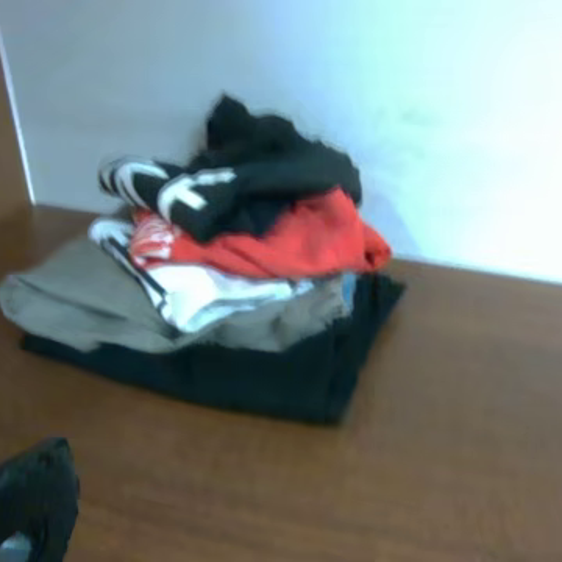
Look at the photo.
Distance from the fingertips to the clothes seen at (270, 156): 16.0 inches.
